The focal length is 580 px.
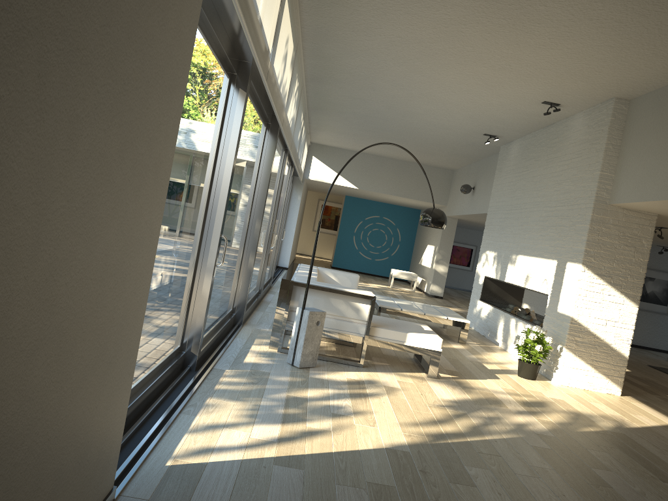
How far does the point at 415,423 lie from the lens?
383 centimetres

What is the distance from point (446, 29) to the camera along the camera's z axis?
16.4 feet

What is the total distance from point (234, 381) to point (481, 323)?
579 centimetres

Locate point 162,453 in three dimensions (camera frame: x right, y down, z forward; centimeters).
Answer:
(-79, 97, 267)

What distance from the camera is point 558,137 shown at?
7.30 meters

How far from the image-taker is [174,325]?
378 centimetres

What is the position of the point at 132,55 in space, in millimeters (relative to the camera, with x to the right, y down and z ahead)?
(-540, -501, 1547)

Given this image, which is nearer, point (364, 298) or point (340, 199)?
point (364, 298)

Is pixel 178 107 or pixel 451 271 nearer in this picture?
pixel 178 107

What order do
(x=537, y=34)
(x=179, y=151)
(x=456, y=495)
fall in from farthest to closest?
(x=537, y=34) → (x=179, y=151) → (x=456, y=495)

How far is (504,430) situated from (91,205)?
3476 millimetres

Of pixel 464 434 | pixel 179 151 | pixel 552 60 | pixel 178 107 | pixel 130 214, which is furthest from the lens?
pixel 552 60

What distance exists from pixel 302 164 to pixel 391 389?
819 centimetres

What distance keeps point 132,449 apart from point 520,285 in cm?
601

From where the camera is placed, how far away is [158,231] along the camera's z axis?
84.2 inches

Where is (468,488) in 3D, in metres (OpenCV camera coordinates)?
(0.68, 1.25, 2.94)

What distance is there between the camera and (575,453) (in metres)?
3.84

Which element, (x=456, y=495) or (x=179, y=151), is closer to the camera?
(x=456, y=495)

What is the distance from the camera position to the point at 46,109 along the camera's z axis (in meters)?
1.15

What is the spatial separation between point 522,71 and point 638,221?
78.7 inches

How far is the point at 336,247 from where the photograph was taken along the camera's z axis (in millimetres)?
17124

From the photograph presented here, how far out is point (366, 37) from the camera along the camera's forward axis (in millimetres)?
5616

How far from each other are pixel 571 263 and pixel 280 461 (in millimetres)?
4524
